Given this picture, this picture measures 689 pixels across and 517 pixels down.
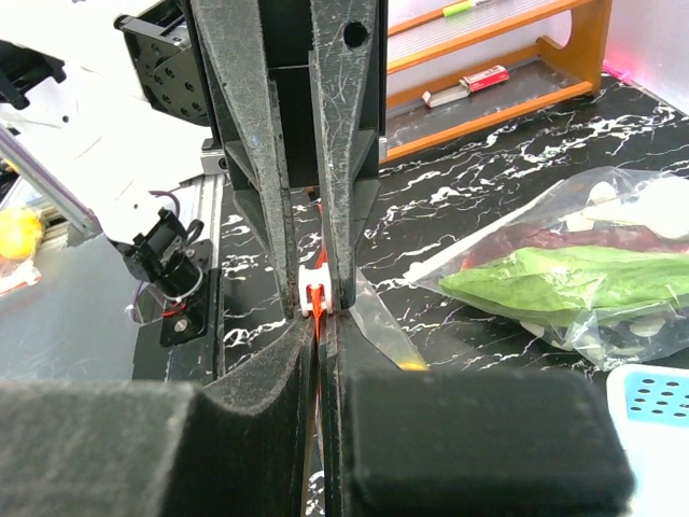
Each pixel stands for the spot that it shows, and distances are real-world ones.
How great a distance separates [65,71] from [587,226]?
0.525m

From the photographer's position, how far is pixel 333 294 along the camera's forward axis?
0.391 ft

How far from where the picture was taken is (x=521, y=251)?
40.2 cm

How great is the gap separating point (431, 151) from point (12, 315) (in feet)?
2.594

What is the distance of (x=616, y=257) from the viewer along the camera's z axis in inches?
14.65

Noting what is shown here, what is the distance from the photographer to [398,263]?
56.0 centimetres

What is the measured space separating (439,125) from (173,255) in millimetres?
483

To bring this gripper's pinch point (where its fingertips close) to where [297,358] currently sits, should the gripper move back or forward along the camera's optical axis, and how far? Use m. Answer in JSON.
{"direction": "back", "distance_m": 0.056}

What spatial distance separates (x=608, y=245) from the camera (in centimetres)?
39.4

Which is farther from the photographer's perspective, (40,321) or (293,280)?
(40,321)

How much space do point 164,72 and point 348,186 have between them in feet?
0.630

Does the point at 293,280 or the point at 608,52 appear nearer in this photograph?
the point at 293,280

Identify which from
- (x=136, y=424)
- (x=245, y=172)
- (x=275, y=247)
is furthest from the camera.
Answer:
(x=245, y=172)

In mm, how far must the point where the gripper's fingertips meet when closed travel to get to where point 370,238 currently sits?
462

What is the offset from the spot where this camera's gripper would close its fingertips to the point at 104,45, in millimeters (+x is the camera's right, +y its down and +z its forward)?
(-145, -155, 117)

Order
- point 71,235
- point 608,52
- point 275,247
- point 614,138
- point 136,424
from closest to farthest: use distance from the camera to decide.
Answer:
point 136,424 → point 275,247 → point 614,138 → point 608,52 → point 71,235

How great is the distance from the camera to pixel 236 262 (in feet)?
2.166

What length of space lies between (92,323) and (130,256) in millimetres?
218

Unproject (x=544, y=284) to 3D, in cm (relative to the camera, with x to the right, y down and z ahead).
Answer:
(17.8, 2.0, 37.7)

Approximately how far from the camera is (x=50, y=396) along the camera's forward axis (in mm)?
32

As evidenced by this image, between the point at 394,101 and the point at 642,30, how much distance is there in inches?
15.62

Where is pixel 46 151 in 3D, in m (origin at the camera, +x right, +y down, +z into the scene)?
(-0.302, -0.112, 0.424)

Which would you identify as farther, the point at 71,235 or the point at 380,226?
the point at 71,235

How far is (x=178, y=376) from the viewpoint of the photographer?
0.545 meters

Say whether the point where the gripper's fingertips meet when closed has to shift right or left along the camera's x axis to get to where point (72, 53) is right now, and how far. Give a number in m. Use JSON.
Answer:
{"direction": "left", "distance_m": 0.179}

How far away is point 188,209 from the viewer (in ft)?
2.634

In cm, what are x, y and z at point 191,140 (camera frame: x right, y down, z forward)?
(-29.5, -23.3, 80.8)
